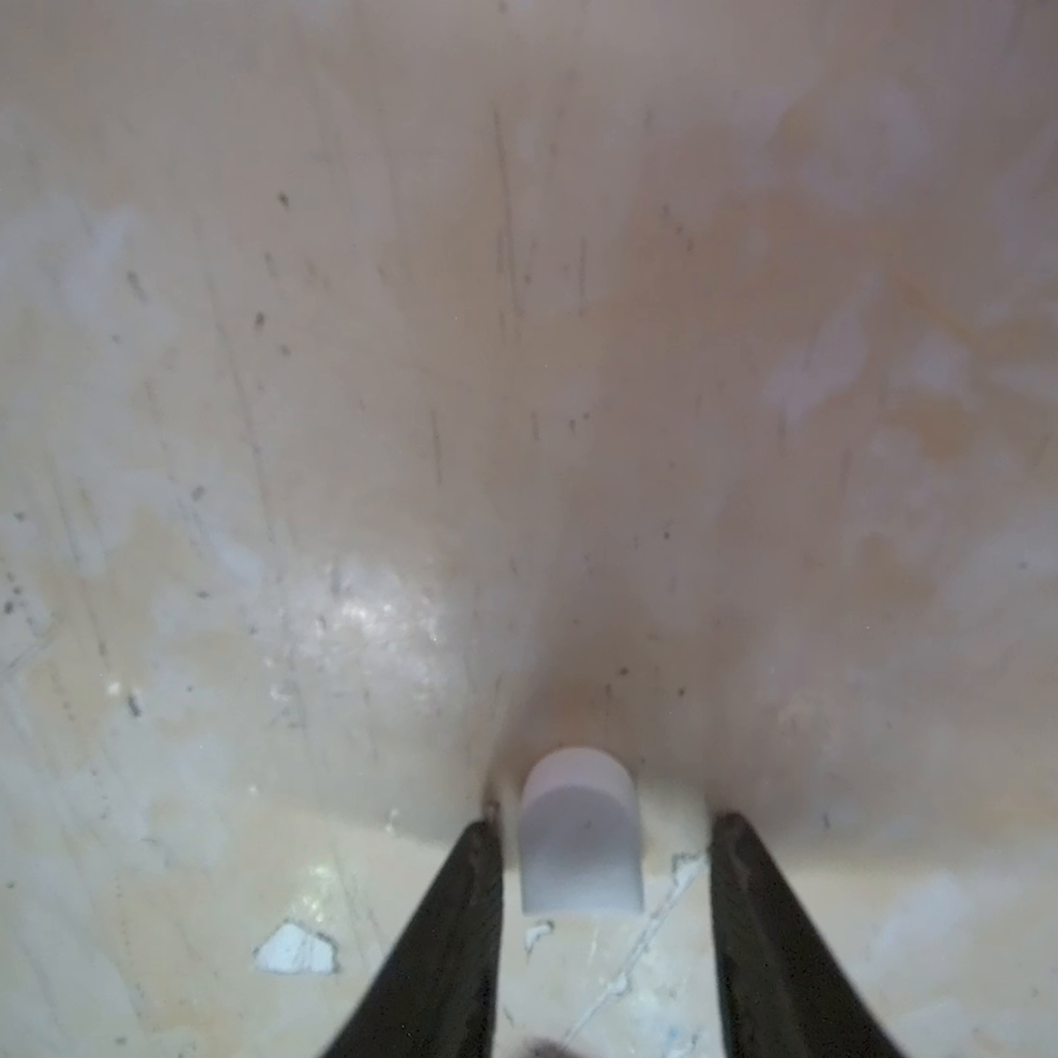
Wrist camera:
1. How far is the small white rounded plastic cap from where the picture was taken?
[A] 5.2 centimetres [B] 8.7 centimetres [C] 3.2 centimetres
[B]
2. open gripper how much for the small white rounded plastic cap? Use cm.
1.7 centimetres.
